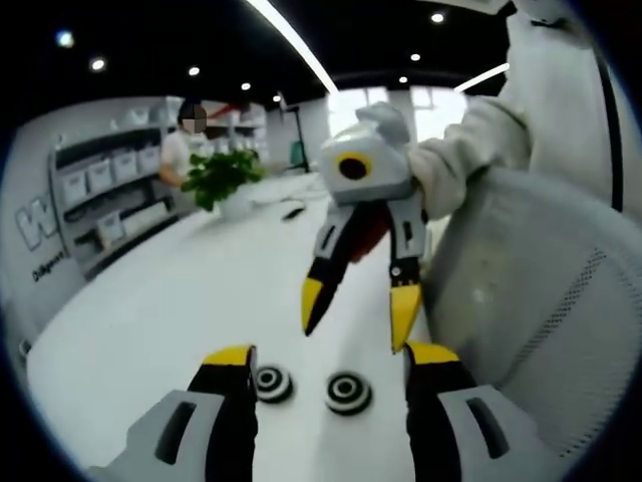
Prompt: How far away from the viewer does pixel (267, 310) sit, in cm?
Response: Roughly 29.2 centimeters from the viewpoint.

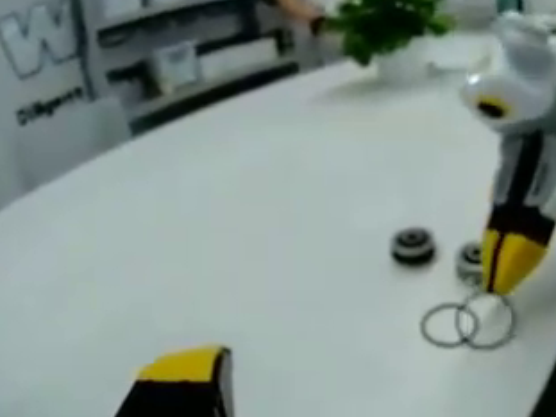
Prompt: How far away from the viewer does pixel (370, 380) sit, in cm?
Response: Roughly 24.2 centimeters from the viewpoint.

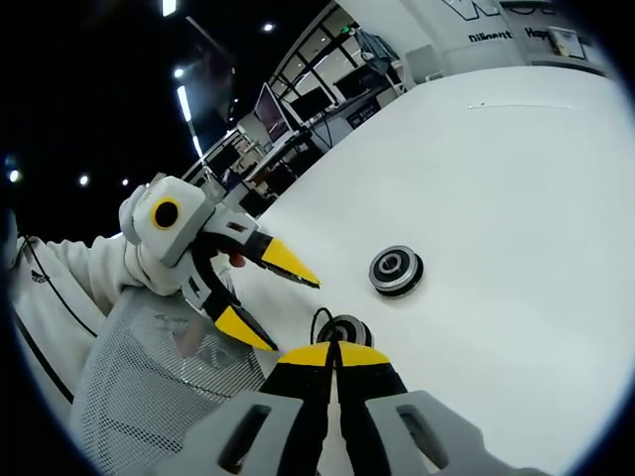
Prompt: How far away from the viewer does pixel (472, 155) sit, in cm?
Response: Roughly 20.7 centimeters from the viewpoint.

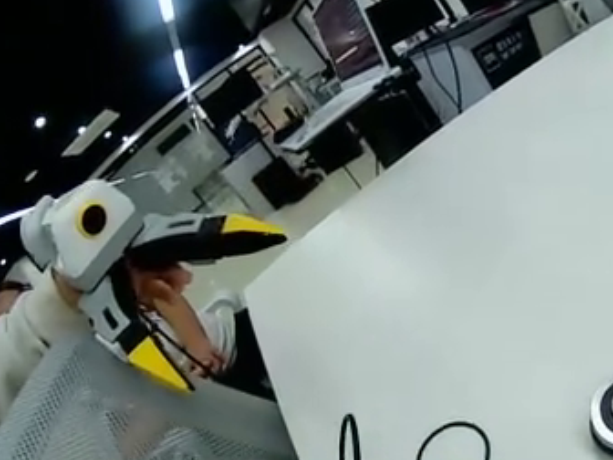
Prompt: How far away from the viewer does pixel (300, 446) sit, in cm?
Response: Roughly 24.8 centimeters from the viewpoint.

